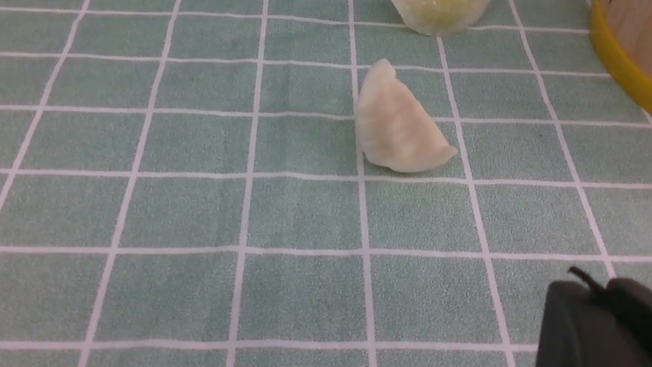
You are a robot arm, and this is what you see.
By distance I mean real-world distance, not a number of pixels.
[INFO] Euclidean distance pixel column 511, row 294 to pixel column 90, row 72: 0.222 metres.
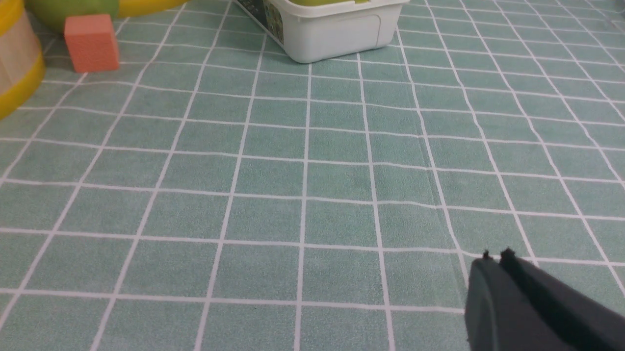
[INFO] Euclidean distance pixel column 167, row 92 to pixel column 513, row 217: 0.287 metres.
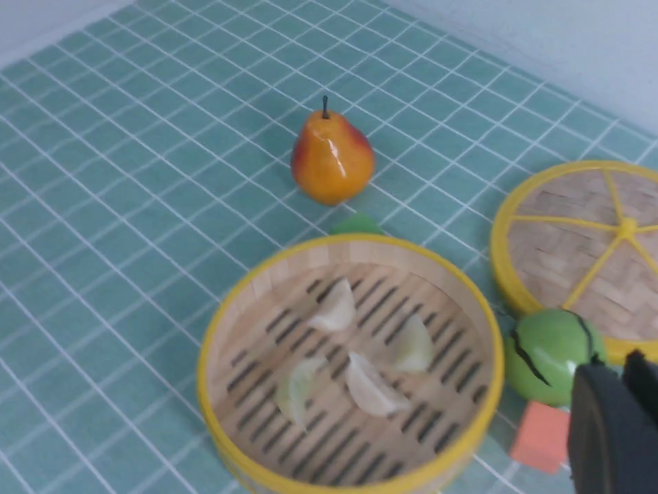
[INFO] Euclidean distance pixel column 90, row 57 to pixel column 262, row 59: 0.215 metres.
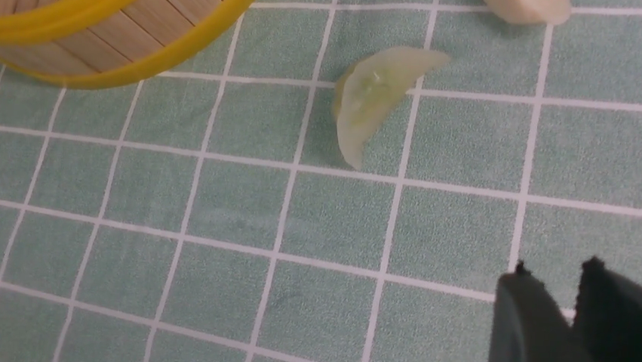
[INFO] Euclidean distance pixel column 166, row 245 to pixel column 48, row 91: 0.121 metres.
